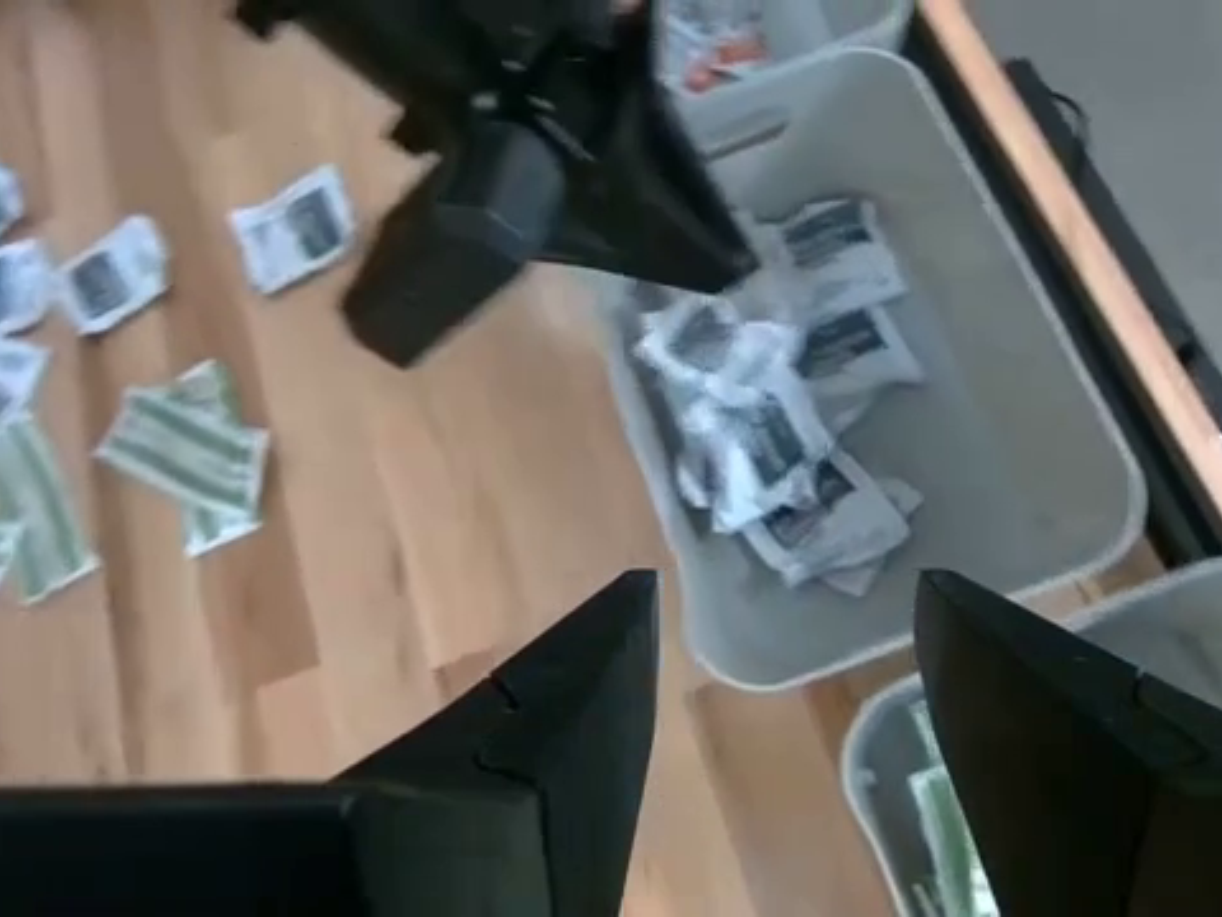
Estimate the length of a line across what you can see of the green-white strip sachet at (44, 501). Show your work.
Physical span ≈ 3.1 cm
Endpoints: (5, 519), (68, 491)
Apparent span = √((68 - 5)² + (519 - 491)²) = 69 px
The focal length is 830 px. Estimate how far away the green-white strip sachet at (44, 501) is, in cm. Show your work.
Depth = focal length · physical span / apparent span = 830 · 3.1 / 69 = 37.3 cm
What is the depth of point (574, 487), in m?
0.340
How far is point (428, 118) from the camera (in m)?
0.208
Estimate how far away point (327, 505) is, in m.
0.351
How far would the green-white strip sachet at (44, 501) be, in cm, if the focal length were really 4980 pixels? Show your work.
Depth = focal length · physical span / apparent span = 4980 · 3.1 / 69 = 223.7 cm
